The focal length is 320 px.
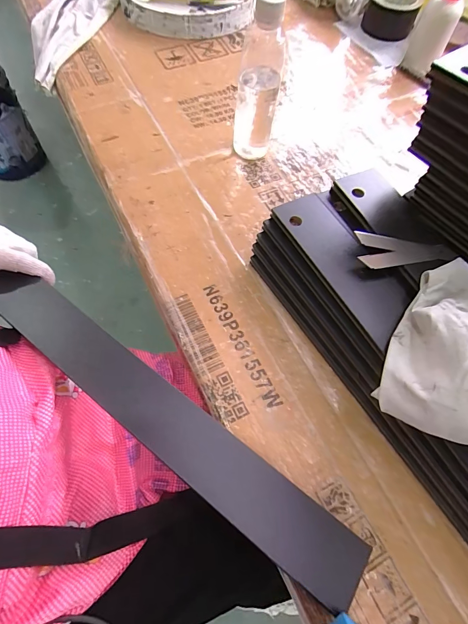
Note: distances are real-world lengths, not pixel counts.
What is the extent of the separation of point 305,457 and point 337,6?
80.0 cm

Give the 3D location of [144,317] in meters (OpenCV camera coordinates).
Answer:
(-0.339, 0.024, 1.217)

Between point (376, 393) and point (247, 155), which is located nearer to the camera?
point (376, 393)

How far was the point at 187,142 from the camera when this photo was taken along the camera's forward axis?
0.506 meters

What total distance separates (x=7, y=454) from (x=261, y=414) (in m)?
0.233

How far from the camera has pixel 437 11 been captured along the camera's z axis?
537 millimetres

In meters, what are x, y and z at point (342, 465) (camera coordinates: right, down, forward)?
(0.107, 0.152, 0.316)

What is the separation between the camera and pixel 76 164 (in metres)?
1.474

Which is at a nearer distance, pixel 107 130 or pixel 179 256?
pixel 179 256

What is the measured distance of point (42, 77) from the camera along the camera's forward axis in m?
0.554

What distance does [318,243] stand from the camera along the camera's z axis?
370 mm

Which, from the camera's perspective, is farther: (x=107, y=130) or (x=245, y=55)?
(x=107, y=130)

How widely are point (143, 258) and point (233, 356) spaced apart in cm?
17.4

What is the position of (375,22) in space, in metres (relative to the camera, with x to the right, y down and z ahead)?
(0.257, -0.526, 0.625)

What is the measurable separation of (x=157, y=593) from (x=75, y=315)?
316 millimetres

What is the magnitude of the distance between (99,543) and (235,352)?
0.764ft

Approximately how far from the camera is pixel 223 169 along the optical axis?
0.487 meters

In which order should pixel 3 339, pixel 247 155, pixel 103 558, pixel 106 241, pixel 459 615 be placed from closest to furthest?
pixel 459 615, pixel 103 558, pixel 3 339, pixel 247 155, pixel 106 241

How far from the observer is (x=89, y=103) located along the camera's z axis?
1.765 ft

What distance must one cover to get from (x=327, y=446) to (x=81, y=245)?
1293 mm

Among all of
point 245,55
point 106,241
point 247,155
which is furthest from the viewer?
point 106,241

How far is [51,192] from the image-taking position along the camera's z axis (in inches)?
54.90

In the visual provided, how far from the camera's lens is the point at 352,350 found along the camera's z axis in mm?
340
